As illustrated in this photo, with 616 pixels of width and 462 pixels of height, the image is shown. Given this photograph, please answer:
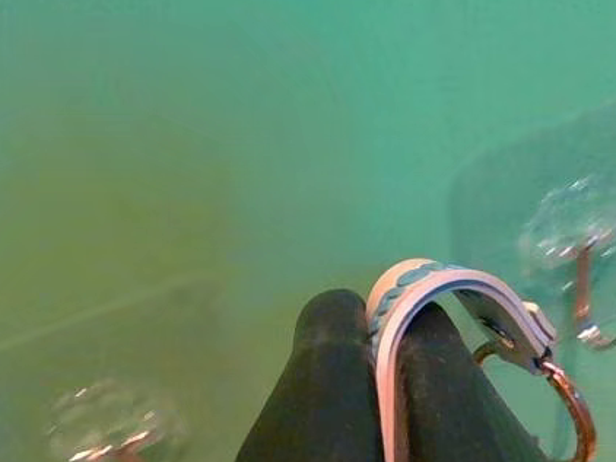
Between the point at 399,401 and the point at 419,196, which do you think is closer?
the point at 399,401

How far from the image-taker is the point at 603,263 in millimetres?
122

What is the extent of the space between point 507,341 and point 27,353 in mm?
88

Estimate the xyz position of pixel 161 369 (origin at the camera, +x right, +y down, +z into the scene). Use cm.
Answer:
(-2.7, 2.5, 10.7)

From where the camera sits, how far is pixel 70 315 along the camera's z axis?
10.0 cm

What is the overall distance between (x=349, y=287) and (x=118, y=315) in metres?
0.040

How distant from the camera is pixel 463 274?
0.097 meters

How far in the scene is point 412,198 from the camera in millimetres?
99

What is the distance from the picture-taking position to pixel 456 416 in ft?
0.209

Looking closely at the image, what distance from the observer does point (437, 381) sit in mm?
70

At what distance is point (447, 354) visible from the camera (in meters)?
0.077

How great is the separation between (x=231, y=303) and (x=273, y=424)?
3.5 centimetres

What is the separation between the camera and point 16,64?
8.0 centimetres

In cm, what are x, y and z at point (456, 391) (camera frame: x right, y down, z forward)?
(1.7, 1.9, 6.7)

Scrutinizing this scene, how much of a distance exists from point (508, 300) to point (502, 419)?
0.045m

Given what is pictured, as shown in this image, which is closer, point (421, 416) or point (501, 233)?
point (421, 416)

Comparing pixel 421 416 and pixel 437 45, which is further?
pixel 437 45

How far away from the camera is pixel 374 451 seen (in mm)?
62

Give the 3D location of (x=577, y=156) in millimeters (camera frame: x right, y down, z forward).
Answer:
(51, -14, 111)

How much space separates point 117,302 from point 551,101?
8.4 cm
